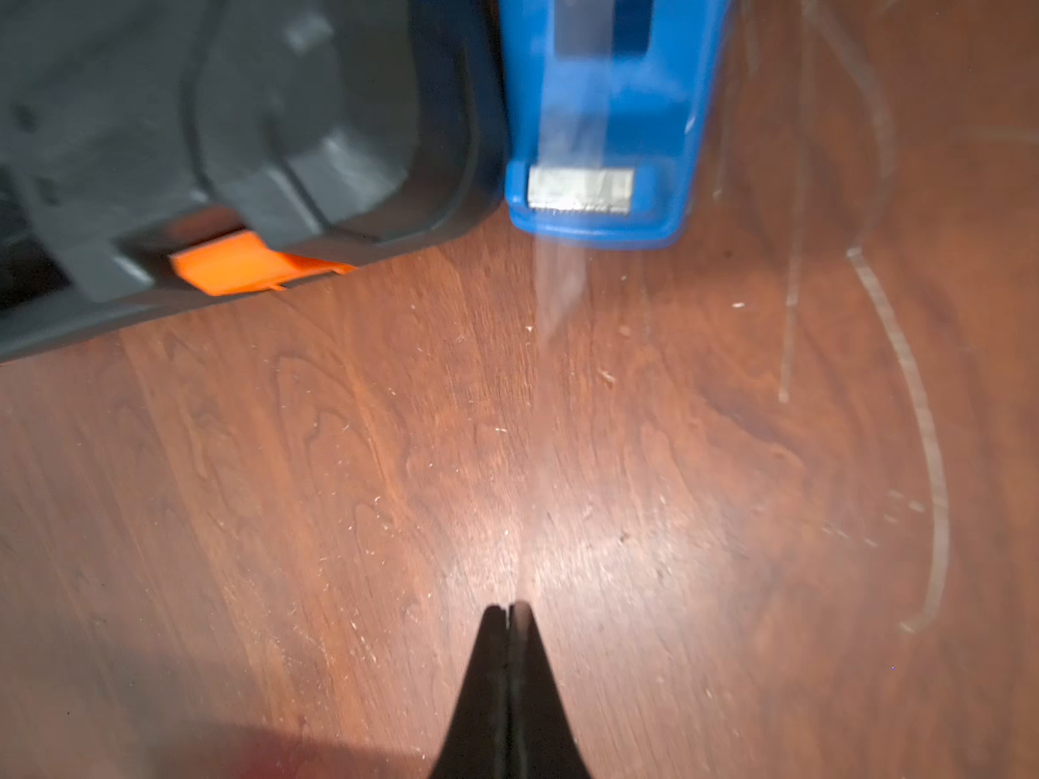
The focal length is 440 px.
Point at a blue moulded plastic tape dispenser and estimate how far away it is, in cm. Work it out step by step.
Position in the image: (637, 95)
Edges: (510, 124), (704, 124)
Size in the image = 704 - 510 = 194 px
Actual size ~ 4.8 cm
Depth = focal length * actual size / size in the image = 440 * 4.8 / 194 = 10.9 cm
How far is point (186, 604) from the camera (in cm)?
27.6
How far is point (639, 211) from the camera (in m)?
0.102
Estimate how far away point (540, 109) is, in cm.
11.1
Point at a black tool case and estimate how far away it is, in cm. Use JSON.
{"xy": [117, 131], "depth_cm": 10.4}
